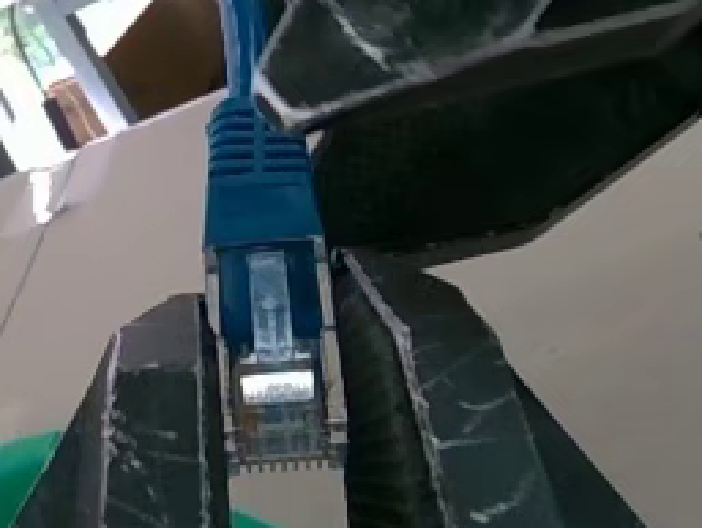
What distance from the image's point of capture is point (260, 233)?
0.10 meters

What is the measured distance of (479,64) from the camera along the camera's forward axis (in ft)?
0.26

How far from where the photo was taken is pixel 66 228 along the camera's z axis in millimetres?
533

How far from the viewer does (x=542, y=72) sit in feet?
0.27

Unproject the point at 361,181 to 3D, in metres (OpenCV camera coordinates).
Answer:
(0.001, -0.009, 0.121)

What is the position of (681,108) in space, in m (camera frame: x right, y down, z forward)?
(0.036, -0.017, 0.128)

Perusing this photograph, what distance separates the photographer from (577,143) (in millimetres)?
125

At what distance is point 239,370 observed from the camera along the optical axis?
0.09 m

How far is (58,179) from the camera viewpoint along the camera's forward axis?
609 millimetres

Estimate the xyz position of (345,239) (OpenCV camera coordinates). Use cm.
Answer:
(-0.1, -0.3, 11.6)

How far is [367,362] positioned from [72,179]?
0.54 meters

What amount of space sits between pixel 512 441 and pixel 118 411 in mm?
26

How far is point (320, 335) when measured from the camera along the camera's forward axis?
9.2cm

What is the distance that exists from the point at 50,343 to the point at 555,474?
1.253ft

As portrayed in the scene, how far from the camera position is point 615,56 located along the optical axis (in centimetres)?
8.3

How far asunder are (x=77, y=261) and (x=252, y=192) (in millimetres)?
405
